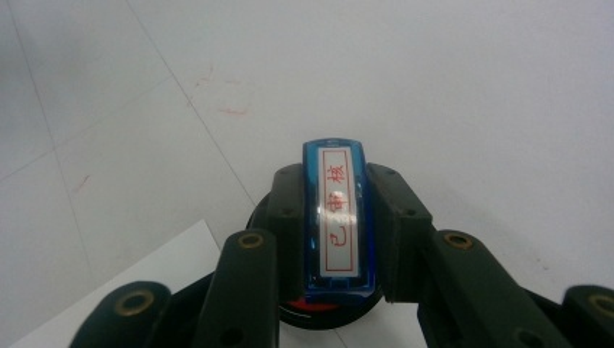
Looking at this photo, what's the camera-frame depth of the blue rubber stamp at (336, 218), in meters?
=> 0.085 meters
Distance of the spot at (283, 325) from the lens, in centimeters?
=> 13.8 centimeters
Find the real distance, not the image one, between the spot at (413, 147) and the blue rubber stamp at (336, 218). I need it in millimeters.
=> 96 millimeters
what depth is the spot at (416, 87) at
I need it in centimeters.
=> 17.9 centimeters
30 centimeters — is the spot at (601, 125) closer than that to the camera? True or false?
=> true
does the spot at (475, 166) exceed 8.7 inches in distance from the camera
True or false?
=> false
